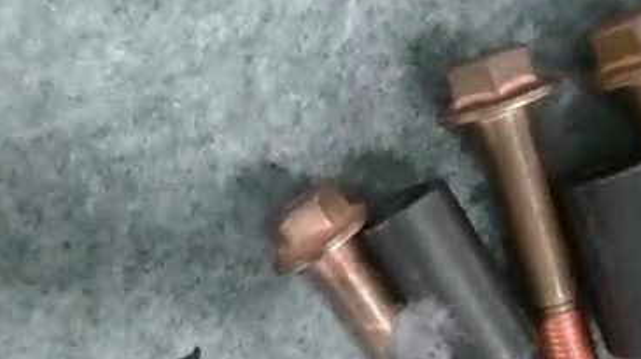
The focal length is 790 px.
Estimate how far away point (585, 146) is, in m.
0.143
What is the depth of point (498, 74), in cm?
13.0
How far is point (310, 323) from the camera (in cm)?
15.1
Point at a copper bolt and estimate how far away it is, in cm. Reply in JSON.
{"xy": [319, 226], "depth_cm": 13.4}
